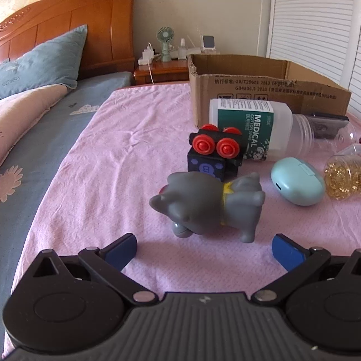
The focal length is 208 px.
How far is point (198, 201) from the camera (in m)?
0.131
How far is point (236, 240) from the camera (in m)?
0.156
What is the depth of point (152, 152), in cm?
24.0
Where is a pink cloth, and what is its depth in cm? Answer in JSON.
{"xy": [110, 166], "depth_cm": 22.3}
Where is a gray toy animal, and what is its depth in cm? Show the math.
Pixel: (210, 205)
Opposite edges: (149, 205), (261, 208)
Apparent size = sqrt((261 - 149)**2 + (208 - 205)**2) = 112 px
Physical size ~ 7.3 cm
Distance from the camera = focal length * physical size / apparent size = 208 * 7.3 / 112 = 13.6 cm
